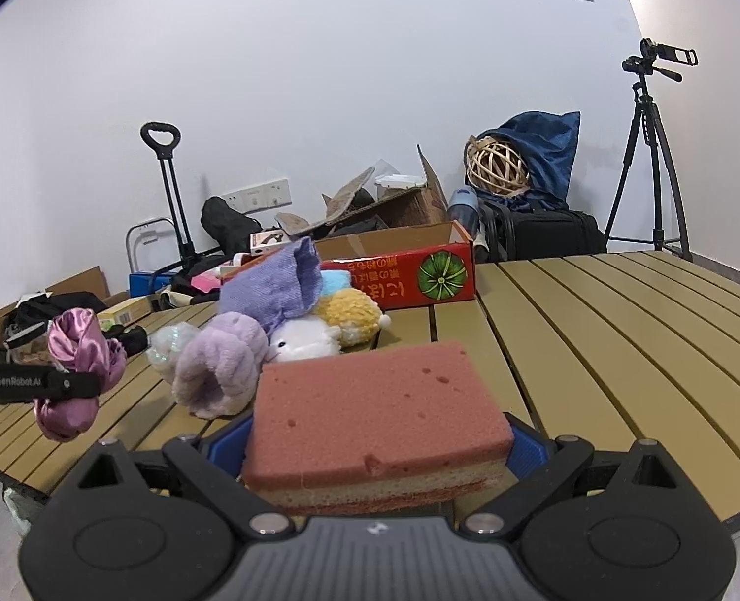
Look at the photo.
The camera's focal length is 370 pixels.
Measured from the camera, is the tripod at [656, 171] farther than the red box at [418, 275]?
Yes.

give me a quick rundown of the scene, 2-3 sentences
A gripper is at the near edge of a tan slatted surface with a reddish-pink sponge block right in front of it. Behind that is a pile of soft items in purple, white and yellow, plus an open red box with printed text. Bags, boxes and camera gear sit further back against a pale wall.

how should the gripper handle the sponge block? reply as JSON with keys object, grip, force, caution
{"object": "sponge block", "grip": "from two opposite sides", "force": "light", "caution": "it is soft, so squeezing hard will deform it"}

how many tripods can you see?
just one

